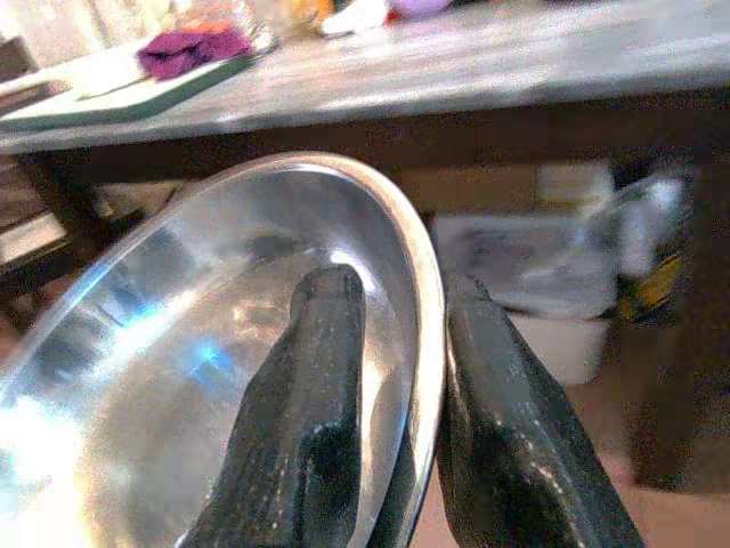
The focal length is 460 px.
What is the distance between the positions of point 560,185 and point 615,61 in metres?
0.56

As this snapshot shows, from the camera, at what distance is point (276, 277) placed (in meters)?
0.17

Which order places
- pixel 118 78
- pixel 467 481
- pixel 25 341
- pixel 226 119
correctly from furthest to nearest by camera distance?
1. pixel 118 78
2. pixel 226 119
3. pixel 25 341
4. pixel 467 481

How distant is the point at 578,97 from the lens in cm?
43.7

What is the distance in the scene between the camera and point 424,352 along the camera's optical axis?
0.245 feet

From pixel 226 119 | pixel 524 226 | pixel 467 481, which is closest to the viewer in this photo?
pixel 467 481

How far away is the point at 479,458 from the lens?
0.06 m

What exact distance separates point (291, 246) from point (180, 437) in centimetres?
7.6

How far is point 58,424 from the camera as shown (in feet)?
0.54

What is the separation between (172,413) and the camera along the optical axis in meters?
0.17

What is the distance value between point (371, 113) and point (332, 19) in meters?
0.54

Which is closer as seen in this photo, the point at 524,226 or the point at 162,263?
the point at 162,263

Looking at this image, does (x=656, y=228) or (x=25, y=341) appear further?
(x=656, y=228)

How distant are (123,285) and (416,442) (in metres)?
0.15

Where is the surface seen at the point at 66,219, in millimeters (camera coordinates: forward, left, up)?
(876, 573, 98)

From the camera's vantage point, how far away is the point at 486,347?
70 millimetres

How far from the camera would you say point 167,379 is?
17.5 cm

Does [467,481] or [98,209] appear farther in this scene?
[98,209]

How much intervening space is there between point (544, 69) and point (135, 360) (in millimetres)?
458

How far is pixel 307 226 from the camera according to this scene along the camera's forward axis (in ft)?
0.53

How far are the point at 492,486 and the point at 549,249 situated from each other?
0.93 metres

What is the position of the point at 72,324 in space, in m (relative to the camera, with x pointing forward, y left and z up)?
(0.173, 0.111, -0.020)

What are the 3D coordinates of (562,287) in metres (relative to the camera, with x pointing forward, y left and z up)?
(0.849, -0.358, -0.029)
